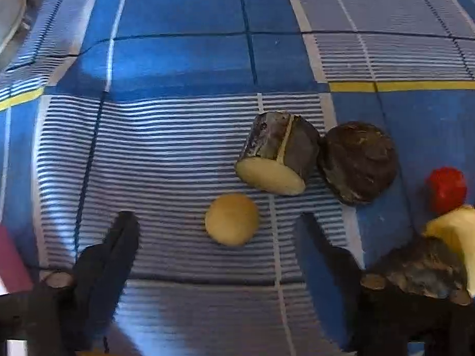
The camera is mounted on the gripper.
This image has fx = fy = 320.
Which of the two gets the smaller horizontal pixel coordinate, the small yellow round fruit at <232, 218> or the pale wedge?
the small yellow round fruit
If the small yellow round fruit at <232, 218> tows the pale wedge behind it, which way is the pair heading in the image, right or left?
left
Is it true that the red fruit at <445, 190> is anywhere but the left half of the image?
yes
